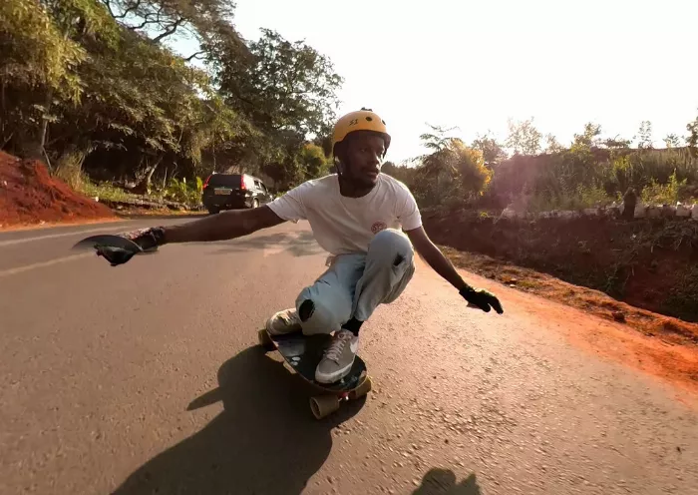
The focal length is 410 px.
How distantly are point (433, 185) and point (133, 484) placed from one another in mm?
15689

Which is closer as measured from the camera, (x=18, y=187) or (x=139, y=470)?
(x=139, y=470)

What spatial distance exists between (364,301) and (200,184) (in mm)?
23275

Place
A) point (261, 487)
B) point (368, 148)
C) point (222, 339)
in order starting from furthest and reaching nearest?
point (222, 339) > point (368, 148) > point (261, 487)

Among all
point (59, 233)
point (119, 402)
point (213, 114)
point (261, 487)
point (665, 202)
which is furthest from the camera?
point (213, 114)

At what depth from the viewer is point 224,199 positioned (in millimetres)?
16703

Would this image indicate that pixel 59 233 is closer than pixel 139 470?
No

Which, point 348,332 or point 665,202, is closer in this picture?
point 348,332

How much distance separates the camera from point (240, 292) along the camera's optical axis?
4012 mm

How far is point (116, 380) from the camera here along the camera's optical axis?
6.68 ft

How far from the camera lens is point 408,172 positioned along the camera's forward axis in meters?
18.7

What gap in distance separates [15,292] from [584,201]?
9.05m

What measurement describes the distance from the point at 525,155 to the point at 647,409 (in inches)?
521

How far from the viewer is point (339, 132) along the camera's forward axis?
7.65ft

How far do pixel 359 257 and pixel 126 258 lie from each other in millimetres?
1210

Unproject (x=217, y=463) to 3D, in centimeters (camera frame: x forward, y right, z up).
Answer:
(148, -47, -77)

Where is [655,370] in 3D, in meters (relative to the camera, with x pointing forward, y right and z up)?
(2.74, 2.04, -0.82)

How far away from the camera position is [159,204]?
1783cm

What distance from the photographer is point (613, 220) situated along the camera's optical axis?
6887 millimetres

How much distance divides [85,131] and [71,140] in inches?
32.1

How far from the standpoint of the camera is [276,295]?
3945 millimetres

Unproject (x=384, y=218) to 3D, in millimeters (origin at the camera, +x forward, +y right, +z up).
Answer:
(2432, 209, 174)

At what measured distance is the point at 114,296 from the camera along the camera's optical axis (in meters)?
3.59
